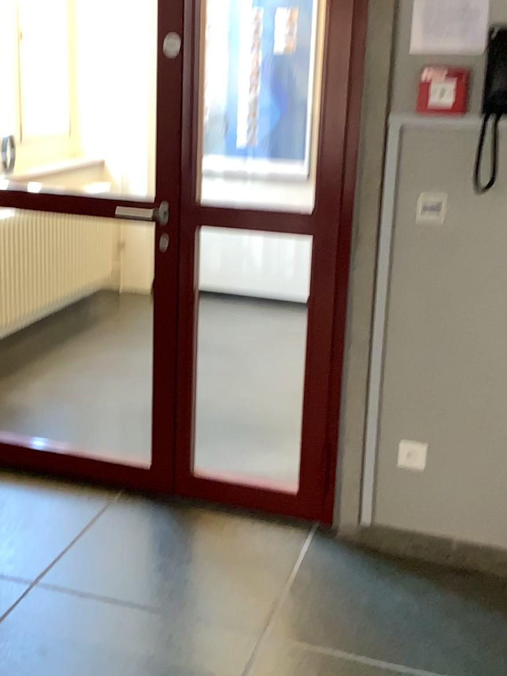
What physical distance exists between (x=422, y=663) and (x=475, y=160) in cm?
142

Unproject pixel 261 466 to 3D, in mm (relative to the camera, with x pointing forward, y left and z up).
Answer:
(3655, -29, -498)

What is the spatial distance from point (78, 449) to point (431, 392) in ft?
4.61

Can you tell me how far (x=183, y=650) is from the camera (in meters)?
2.58

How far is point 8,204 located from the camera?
10.6 ft

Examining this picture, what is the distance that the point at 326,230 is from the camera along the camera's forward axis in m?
2.94

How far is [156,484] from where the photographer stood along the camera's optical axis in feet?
11.1

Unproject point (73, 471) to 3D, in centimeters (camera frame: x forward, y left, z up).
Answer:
(350, 68, -50)

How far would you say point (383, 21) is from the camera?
2729 mm

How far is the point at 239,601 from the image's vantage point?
2.81 m

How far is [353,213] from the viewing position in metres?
2.89

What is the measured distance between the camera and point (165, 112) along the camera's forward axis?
3.02m

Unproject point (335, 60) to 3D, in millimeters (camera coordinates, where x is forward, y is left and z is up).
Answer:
(2825, -253, 853)

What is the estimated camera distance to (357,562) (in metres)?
3.05
